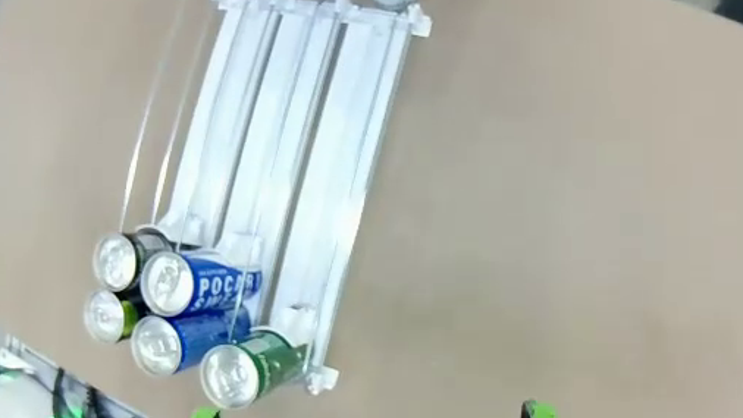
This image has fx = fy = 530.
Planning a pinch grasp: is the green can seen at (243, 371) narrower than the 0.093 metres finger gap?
yep

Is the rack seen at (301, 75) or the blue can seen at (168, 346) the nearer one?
blue can

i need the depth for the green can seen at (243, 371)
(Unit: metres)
0.392

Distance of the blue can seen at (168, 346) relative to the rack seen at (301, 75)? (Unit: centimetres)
29.6

